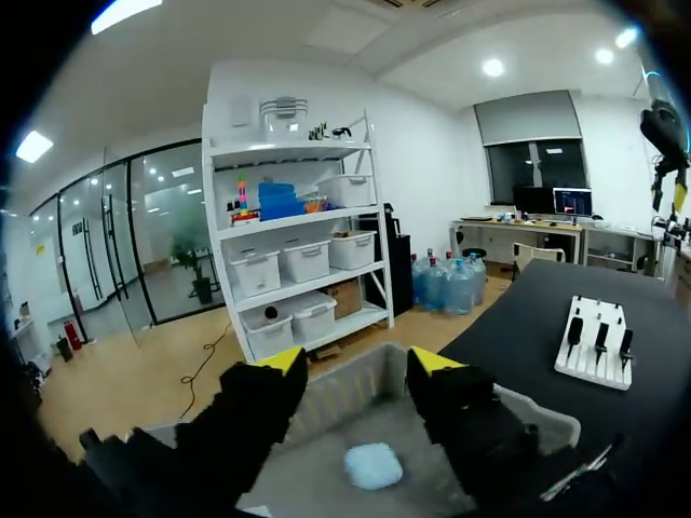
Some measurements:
Compared with pixel x=460, y=85, pixel x=482, y=162 is farther from the lens by 79 centimetres.
Pixel x=366, y=286 appears at a camera distance of 207 centimetres.
The range from the camera to pixel x=499, y=290 is 206 centimetres.
The camera sees pixel x=274, y=85 at a depth of 145 centimetres.
The distance from the camera to pixel x=176, y=370 is 129 centimetres.
Pixel x=404, y=190 is at a depth of 228 centimetres.
distance from pixel x=274, y=85 to pixel x=176, y=370 is roughly 259 centimetres
